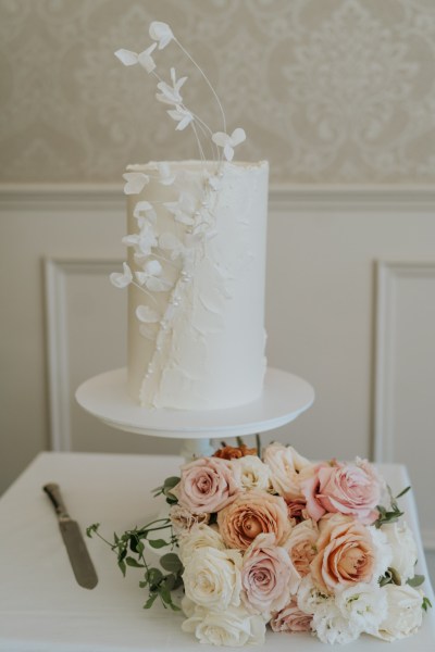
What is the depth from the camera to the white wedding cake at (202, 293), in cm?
111.9
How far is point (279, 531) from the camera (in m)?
0.97
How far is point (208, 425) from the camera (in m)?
1.13
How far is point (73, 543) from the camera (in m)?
1.22
